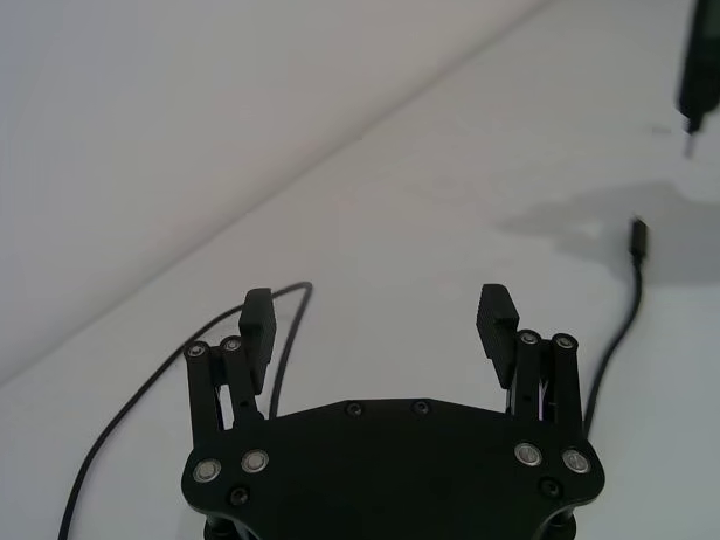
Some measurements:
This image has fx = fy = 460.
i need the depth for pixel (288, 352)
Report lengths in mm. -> 377 mm.
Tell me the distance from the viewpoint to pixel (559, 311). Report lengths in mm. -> Looks like 320 mm.
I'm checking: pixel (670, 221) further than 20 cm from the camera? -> yep
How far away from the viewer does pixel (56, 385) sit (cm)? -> Approximately 43.5 cm.
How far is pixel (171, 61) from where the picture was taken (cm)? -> It's 46.2 cm away.
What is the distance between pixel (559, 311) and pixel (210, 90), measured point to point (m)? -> Somewhere around 0.414 m.
